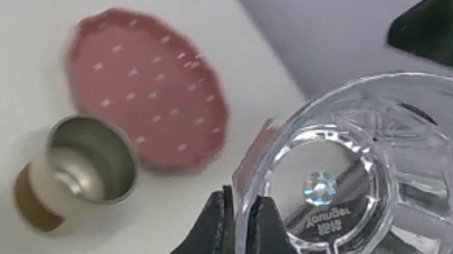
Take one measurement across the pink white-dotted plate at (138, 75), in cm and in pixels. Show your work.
Actual span ≈ 19.8 cm
Opposite edges: (78, 25), (220, 149)
Span in pixels = √((220 − 78)² + (149 − 25)²) = 189 px
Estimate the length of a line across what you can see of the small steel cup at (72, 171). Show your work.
Actual span ≈ 10.3 cm
Opposite edges: (15, 207), (126, 139)
Span in pixels = √((126 − 15)² + (207 − 139)²) = 130 px
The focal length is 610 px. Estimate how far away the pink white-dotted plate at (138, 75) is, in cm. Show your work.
Depth = focal length × actual span ÷ span in pixels = 610 × 19.8 ÷ 189 = 63.9 cm
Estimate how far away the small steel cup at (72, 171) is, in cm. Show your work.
Depth = focal length × actual span ÷ span in pixels = 610 × 10.3 ÷ 130 = 48.3 cm
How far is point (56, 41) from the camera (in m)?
0.611
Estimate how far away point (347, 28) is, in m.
0.862
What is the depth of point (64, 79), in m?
0.596
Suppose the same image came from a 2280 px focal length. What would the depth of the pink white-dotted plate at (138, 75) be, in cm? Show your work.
Depth = focal length × actual span ÷ span in pixels = 2280 × 19.8 ÷ 189 = 238.9 cm
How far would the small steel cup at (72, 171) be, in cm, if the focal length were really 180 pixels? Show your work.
Depth = focal length × actual span ÷ span in pixels = 180 × 10.3 ÷ 130 = 14.3 cm
